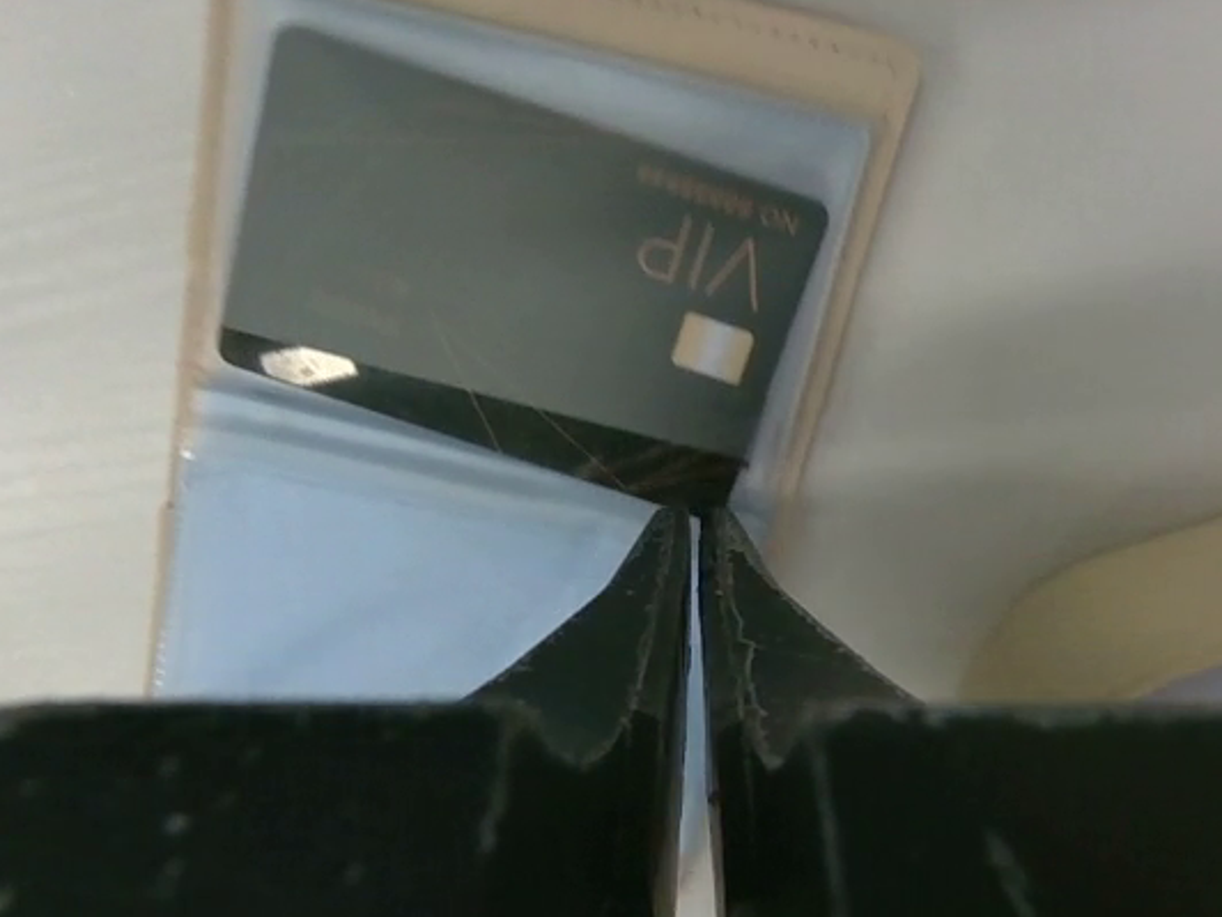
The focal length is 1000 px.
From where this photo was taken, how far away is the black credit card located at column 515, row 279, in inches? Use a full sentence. The depth of the black credit card located at column 515, row 279 is 6.1 inches.
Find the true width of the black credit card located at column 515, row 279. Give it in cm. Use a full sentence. A gripper closing on the black credit card located at column 515, row 279 needs an opening of about 5.3 centimeters.
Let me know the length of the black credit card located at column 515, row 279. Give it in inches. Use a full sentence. The span of the black credit card located at column 515, row 279 along its longest direction is 3.4 inches.
